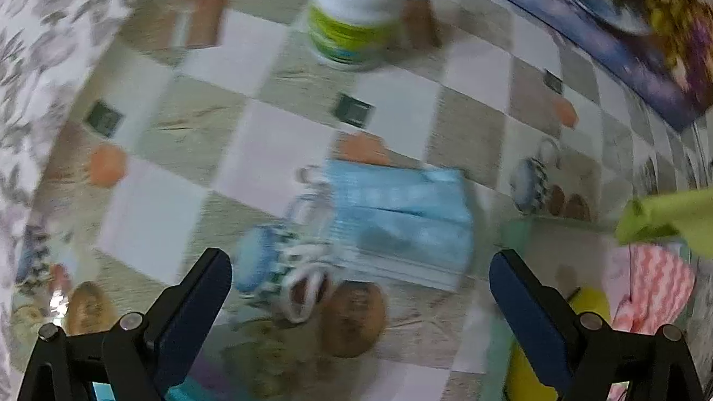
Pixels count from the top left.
### What's the actual width across the blue face mask at x=409, y=221? No need to be exact. Spell it out.
Ninety-two millimetres

